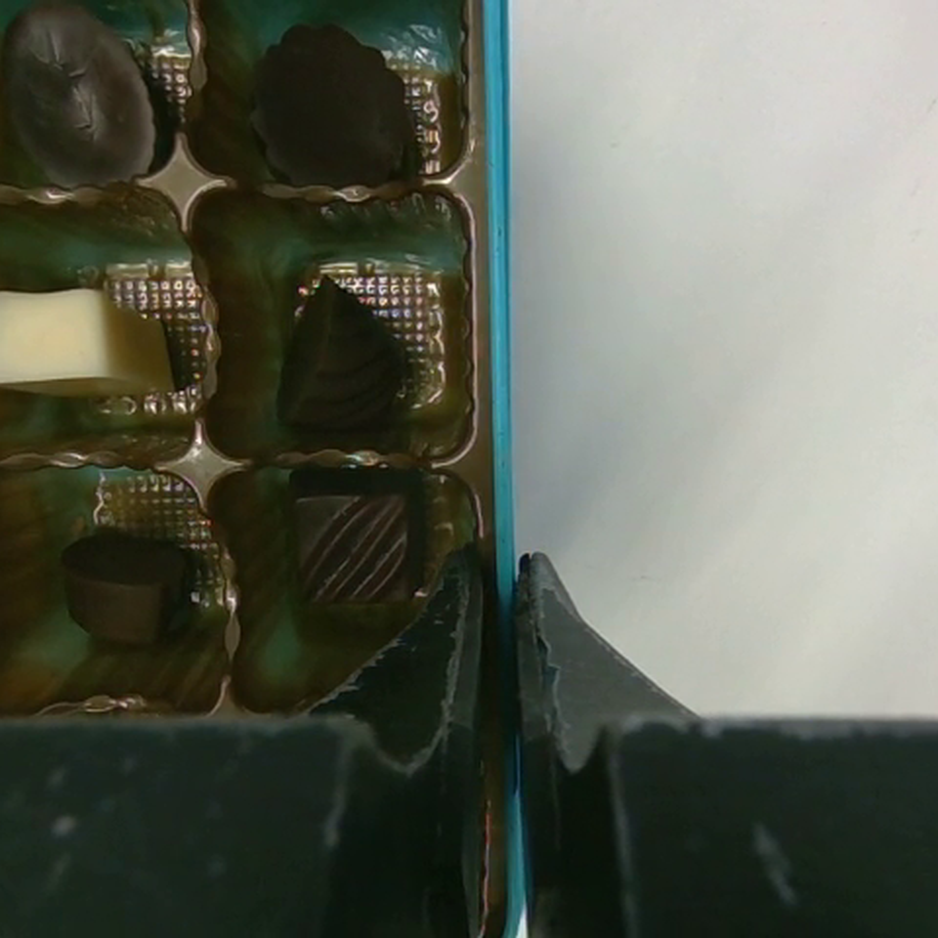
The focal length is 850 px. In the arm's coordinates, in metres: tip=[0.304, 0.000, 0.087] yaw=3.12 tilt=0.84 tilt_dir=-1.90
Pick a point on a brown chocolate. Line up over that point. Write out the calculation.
Brown chocolate: at (127, 571)
Spot straight below the gripper: (408, 508)
Gap right in the picture ≈ -0.064 m
Gap up in the picture ≈ -0.003 m
Picture right, in the arm's axes = (cos(yaw), sin(yaw)) = (cos(3.12), sin(3.12)) = (-1.000, 0.022)
Picture up, in the arm's axes = (-sin(yaw), cos(yaw)) = (-0.022, -1.000)
Move = gap right · picture right + gap up · picture up = -0.064 · (-1.000, 0.022) + (-0.003) · (-0.022, -1.000) = (0.064, 0.002) m
Goal = tip + move = (0.304, 0.000) + (0.064, 0.002) = (0.368, 0.002) m
Length of the move = √(0.064² + 0.002²) = 0.064 m
Lined up before the move (within 0.02 m)? 0.064 ≥ 0.02, so no
